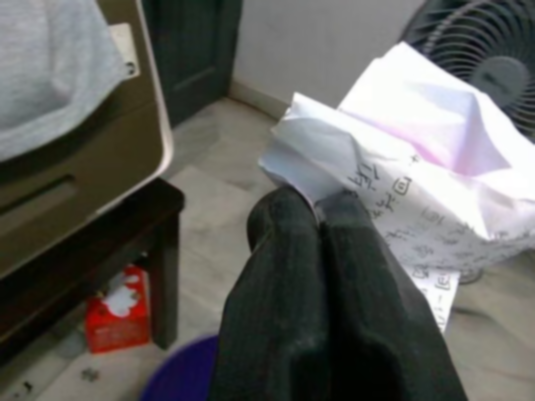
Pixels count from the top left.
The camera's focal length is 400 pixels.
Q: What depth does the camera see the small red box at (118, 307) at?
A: 0.764m
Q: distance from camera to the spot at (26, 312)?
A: 0.403m
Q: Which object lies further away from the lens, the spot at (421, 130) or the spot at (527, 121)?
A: the spot at (527, 121)
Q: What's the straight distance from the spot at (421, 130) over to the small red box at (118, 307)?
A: 0.768m
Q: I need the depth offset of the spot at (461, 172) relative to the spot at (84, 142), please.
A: -0.246m
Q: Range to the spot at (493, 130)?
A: 0.100m
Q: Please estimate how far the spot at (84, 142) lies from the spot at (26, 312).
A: 0.187m
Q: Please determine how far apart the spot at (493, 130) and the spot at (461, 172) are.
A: 0.013m
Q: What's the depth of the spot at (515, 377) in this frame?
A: 0.914m
